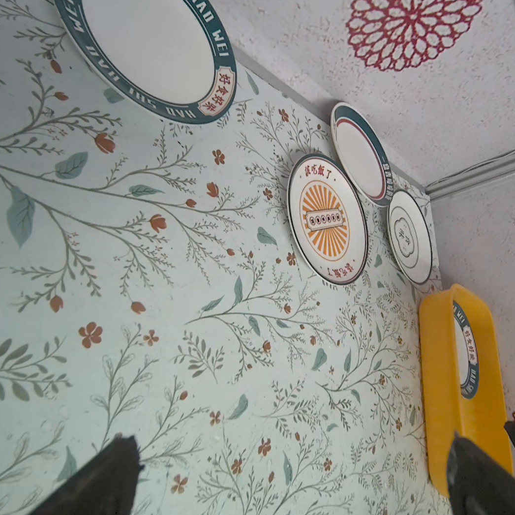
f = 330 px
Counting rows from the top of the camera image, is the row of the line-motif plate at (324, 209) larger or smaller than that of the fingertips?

Smaller

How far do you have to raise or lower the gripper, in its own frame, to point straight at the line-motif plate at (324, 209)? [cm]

5.7cm down

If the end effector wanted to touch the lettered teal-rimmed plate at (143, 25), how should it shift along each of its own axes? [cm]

14.0cm left; 14.3cm up; 33.1cm forward

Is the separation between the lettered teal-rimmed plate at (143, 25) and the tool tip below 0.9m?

Yes

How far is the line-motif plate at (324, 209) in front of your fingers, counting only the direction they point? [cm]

40.3cm

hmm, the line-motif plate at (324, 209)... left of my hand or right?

Right

